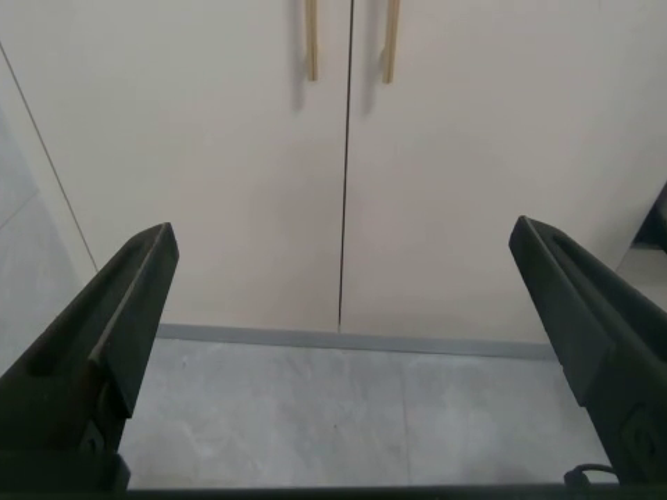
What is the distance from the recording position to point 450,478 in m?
0.705

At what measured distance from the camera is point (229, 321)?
776 mm

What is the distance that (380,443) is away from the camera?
0.743 metres

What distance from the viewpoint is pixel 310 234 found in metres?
0.655

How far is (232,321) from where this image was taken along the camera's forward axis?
2.545 ft

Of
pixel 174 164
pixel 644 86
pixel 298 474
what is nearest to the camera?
pixel 644 86

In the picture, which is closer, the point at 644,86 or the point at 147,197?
the point at 644,86

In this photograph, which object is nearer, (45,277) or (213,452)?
(45,277)

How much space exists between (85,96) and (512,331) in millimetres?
725

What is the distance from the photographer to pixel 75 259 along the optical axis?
69.2cm

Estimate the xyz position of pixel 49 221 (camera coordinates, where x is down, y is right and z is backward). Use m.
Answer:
(-0.042, -0.420, -0.635)

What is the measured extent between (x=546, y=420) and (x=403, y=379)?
25.1 centimetres

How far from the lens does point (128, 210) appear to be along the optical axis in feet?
2.073

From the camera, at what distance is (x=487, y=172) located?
0.579m

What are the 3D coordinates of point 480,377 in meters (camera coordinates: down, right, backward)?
(0.239, 0.271, -0.849)

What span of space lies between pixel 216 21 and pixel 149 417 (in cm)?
64.0

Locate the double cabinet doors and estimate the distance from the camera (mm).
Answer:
(348, 139), 559 mm

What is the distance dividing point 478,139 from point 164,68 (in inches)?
14.88
